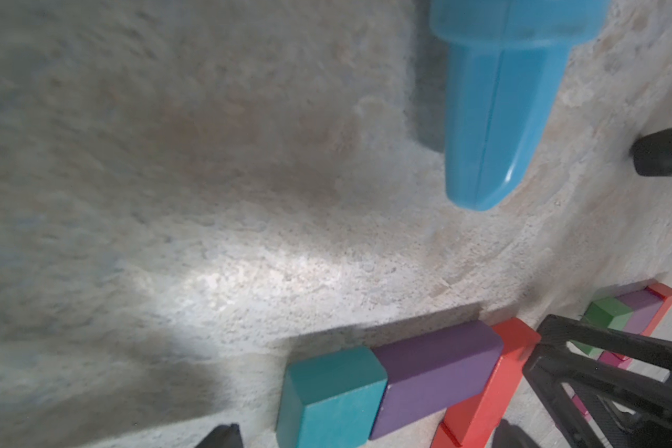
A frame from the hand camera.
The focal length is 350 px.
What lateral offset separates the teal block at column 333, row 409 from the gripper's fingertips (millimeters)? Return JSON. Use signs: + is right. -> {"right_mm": -11}
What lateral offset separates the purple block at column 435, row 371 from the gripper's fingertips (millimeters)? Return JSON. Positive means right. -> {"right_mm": 22}
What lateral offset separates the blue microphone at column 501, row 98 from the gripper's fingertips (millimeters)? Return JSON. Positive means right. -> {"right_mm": 25}
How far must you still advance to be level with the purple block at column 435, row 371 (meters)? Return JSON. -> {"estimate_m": 0.026}
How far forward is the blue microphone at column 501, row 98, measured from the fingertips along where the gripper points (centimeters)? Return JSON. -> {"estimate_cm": 1.0}
